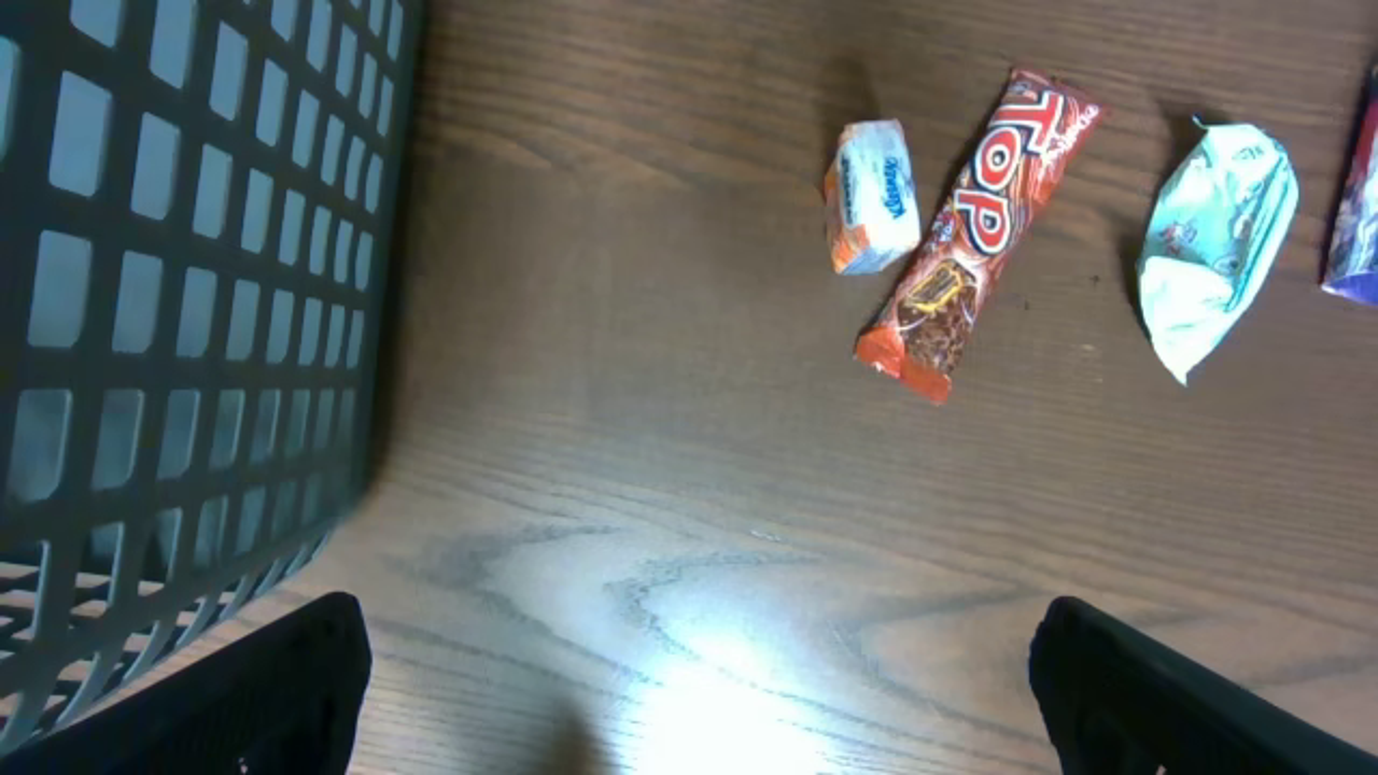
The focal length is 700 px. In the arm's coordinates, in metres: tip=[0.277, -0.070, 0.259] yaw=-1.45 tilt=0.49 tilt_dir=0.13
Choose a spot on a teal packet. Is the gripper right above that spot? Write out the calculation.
Teal packet: pixel (1228, 196)
Going straight down, the gripper lands at: (697, 474)
Error right in the picture ≈ 0.244 m
Error up in the picture ≈ 0.132 m
Picture right, in the arm's axes = (cos(yaw), sin(yaw)) = (cos(-1.45), sin(-1.45)) = (0.121, -0.993)
Picture up, in the arm's axes = (-sin(yaw), cos(yaw)) = (0.993, 0.121)
Move = error right · picture right + error up · picture up = 0.244 · (0.121, -0.993) + 0.132 · (0.993, 0.121) = (0.161, -0.226) m
Goal = tip + move = (0.277, -0.070) + (0.161, -0.226) = (0.438, -0.296) m
Length of the move = √(0.161² + (-0.226)²) = 0.277 m
Lined up (within 0.02 m)? 0.277 ≥ 0.02, so no
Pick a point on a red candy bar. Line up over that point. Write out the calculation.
Red candy bar: pixel (911, 343)
Going straight down, the gripper lands at: (697, 474)
Error right in the picture ≈ 0.105 m
Error up in the picture ≈ 0.066 m
Picture right, in the arm's axes = (cos(yaw), sin(yaw)) = (cos(-1.45), sin(-1.45)) = (0.121, -0.993)
Picture up, in the arm's axes = (-sin(yaw), cos(yaw)) = (0.993, 0.121)
Move = error right · picture right + error up · picture up = 0.105 · (0.121, -0.993) + 0.066 · (0.993, 0.121) = (0.078, -0.096) m
Goal = tip + move = (0.277, -0.070) + (0.078, -0.096) = (0.355, -0.166) m
Length of the move = √(0.078² + (-0.096)²) = 0.124 m
Lined up before the move (within 0.02 m)? 0.124 ≥ 0.02, so no
